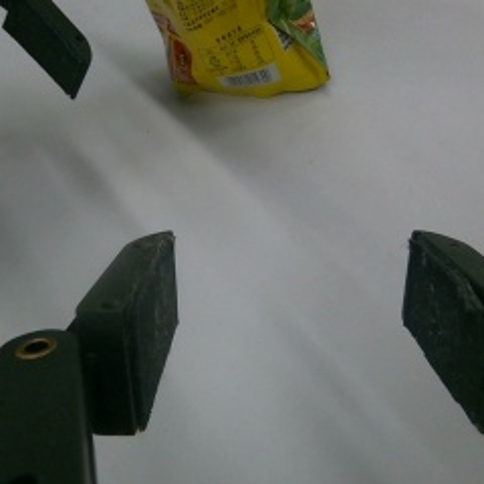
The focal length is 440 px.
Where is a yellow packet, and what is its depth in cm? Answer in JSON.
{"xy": [245, 49], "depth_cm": 22.7}
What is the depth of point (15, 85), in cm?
33.3
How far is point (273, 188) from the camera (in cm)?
22.1
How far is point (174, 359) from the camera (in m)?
0.18
